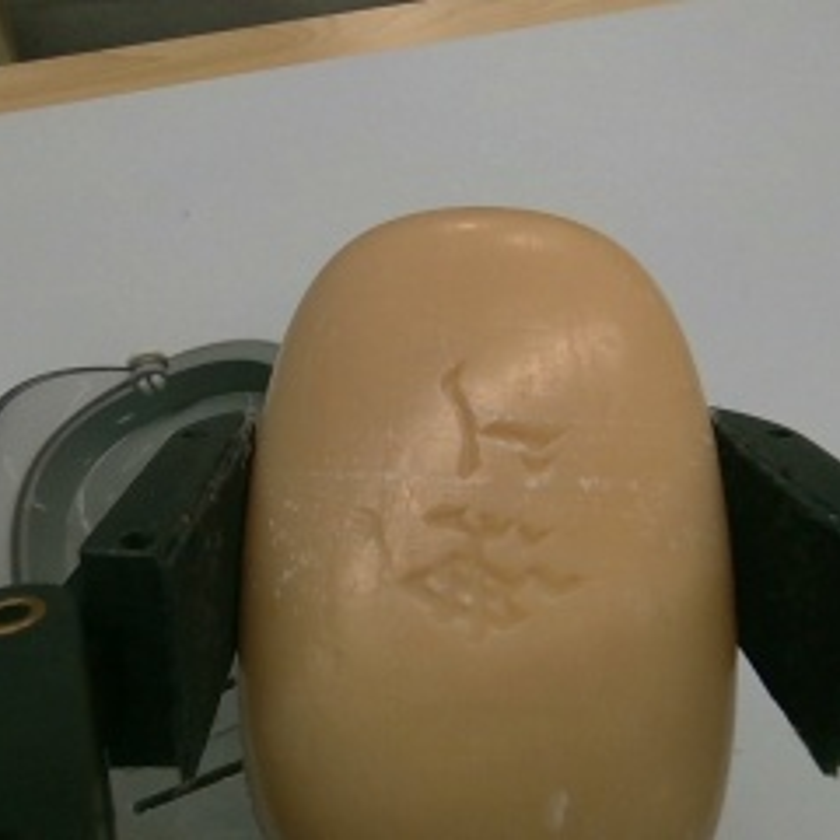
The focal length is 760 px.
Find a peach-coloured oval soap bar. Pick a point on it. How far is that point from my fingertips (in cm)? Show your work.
Where the fingertips would meet: pixel (460, 470), depth ≈ 11.4 cm
Peach-coloured oval soap bar: pixel (491, 631), depth ≈ 7.4 cm
Forward = object depth - fingertip depth = 7.4 - 11.4 = -4.0 cm
Right of the fingertips ≈ 0.0 cm
Down from the fingertips ≈ 1.3 cm
Distance = √(forward² + right² + down²) = √((-4.0)² + 0.0² + 1.3²) = 4.2 cm
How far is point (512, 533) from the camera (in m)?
0.08
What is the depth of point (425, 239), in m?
0.09
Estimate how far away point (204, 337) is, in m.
0.26
